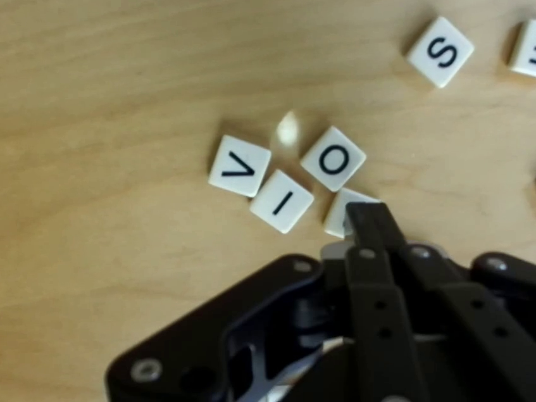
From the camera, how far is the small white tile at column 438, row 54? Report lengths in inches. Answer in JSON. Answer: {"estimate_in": 6.5}
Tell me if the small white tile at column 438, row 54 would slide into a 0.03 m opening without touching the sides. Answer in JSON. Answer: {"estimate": true}
